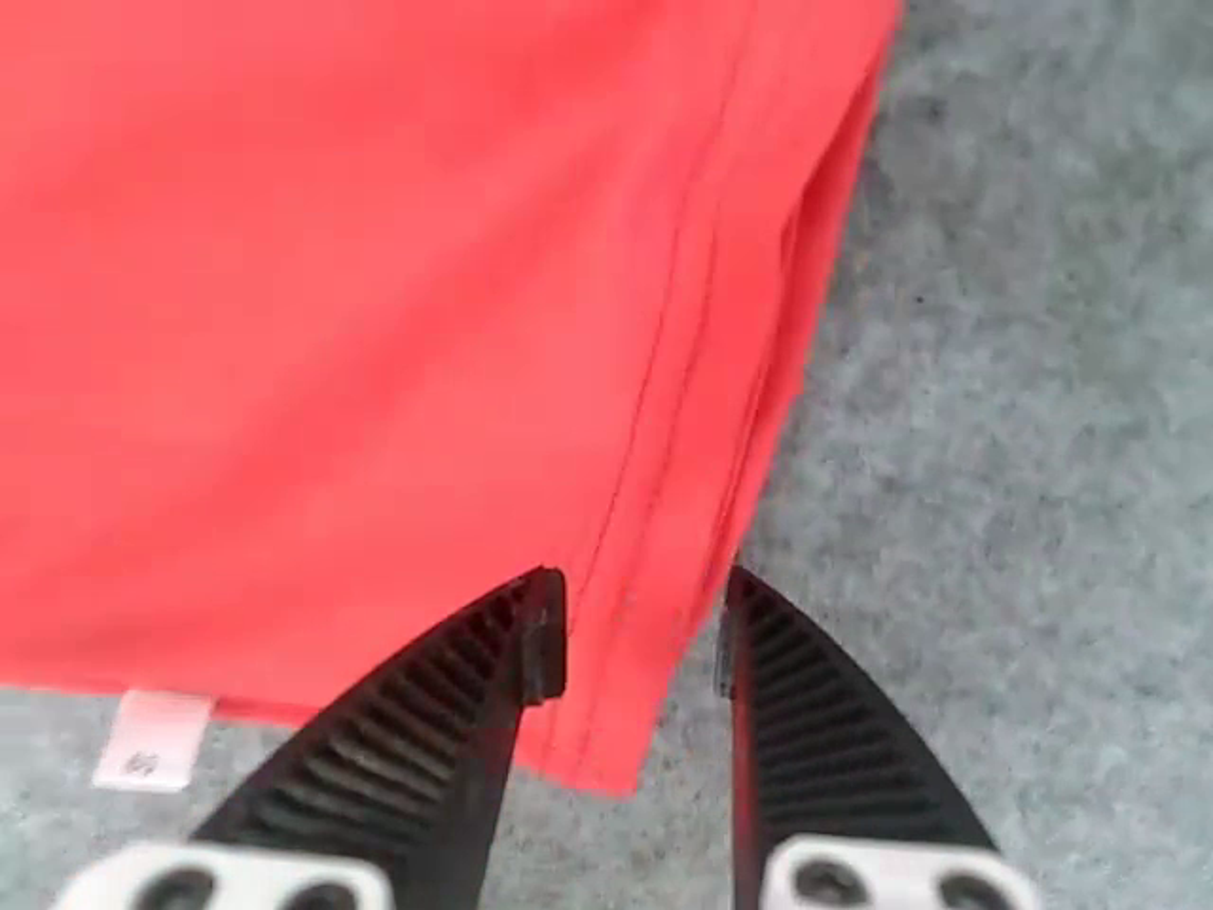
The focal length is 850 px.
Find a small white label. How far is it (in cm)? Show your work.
Location: (150, 742)
Endpoints: (111, 728), (197, 757)
Span in the image = sqrt((197 - 111)^2 + (757 - 728)^2) = 91 px
True span: about 2.0 cm
Depth = focal length * true span / span in the image = 850 * 2.0 / 91 = 18.7 cm
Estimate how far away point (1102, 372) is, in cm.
16.4
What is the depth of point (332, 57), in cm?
14.3
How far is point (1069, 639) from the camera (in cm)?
19.1
